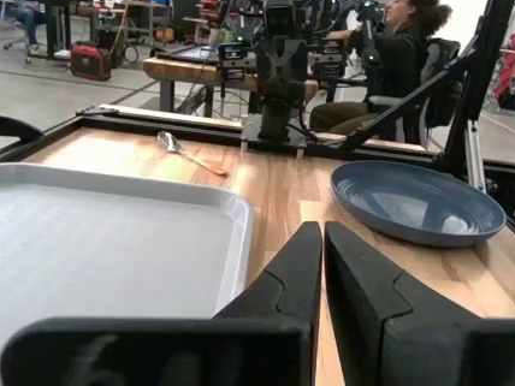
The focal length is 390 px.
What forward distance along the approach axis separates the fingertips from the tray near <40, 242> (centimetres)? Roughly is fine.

25 cm.

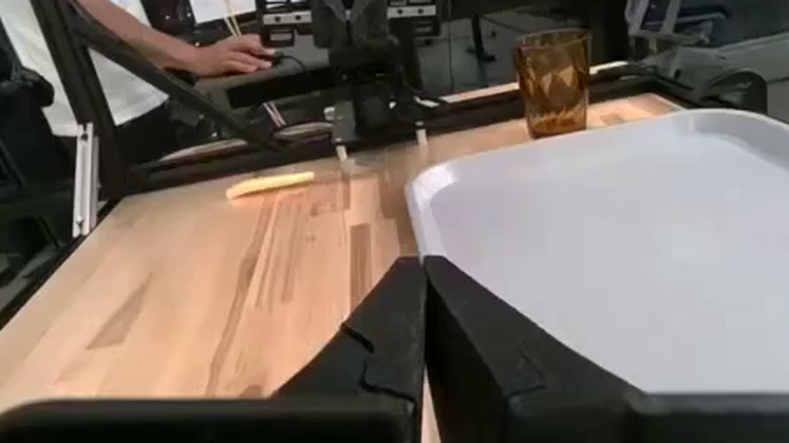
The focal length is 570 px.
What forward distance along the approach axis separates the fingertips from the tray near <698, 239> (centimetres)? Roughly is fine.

28 cm.

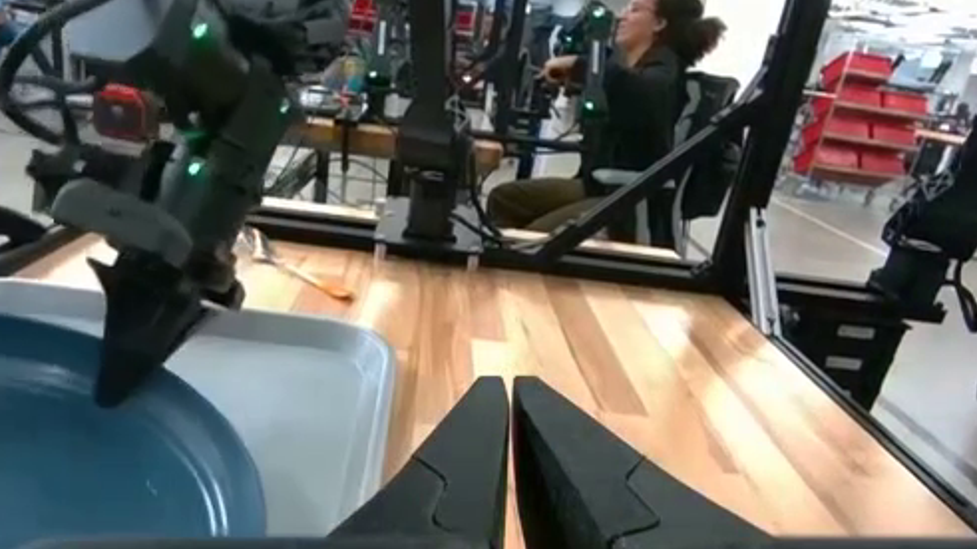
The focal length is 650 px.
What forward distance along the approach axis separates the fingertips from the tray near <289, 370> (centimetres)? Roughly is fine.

33 cm.

